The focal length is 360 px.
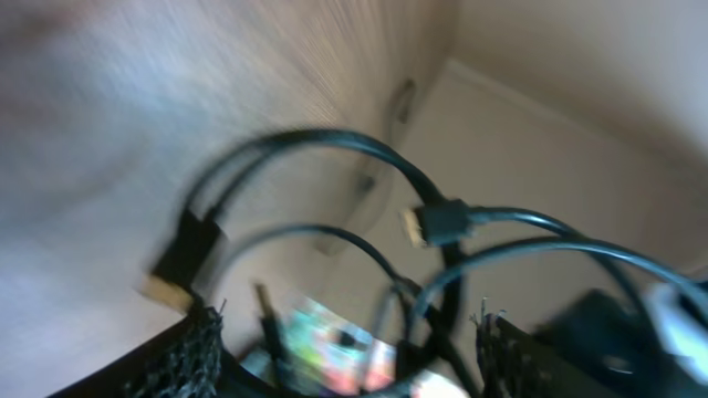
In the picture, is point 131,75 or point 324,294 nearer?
point 131,75

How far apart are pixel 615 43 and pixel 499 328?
28.67 inches

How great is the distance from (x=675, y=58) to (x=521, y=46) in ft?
0.865

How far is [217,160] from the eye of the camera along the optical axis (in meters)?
0.232

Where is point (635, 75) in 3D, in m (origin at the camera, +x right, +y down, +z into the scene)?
(0.516, -0.229, 0.652)

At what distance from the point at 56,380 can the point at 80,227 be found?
108 mm

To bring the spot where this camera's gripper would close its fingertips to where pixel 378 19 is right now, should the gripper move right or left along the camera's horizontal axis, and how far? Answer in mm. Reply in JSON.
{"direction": "right", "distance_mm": 25}

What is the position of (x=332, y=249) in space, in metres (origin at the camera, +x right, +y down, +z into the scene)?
(-0.054, 0.117, 0.854)

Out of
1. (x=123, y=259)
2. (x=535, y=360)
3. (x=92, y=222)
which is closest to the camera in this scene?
(x=535, y=360)

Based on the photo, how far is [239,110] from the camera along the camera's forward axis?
0.738 ft

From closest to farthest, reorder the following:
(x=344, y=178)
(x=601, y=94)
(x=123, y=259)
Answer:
(x=123, y=259)
(x=344, y=178)
(x=601, y=94)

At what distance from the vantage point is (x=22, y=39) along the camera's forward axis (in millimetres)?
107

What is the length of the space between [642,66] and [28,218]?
0.829 metres

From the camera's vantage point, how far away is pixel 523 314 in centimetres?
92.9

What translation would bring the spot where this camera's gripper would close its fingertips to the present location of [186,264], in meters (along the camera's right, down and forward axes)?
(-0.067, -0.008, 0.049)

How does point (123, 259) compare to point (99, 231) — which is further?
point (123, 259)

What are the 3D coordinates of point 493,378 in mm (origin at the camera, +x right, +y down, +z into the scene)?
(27, 34, 68)

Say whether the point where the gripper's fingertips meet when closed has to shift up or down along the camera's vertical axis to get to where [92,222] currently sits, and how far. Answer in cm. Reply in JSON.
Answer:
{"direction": "up", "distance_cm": 2.3}

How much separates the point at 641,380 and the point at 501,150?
83.9 centimetres

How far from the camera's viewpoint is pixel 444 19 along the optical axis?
64.2cm

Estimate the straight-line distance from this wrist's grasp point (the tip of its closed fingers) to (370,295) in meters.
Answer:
0.942

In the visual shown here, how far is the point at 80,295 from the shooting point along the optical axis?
7.21 inches

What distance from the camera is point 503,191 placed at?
37.26 inches

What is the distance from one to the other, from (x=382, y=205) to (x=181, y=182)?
0.806 meters

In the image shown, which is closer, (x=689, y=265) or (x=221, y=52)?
(x=221, y=52)

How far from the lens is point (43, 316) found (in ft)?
0.554

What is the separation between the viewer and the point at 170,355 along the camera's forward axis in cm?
6.5
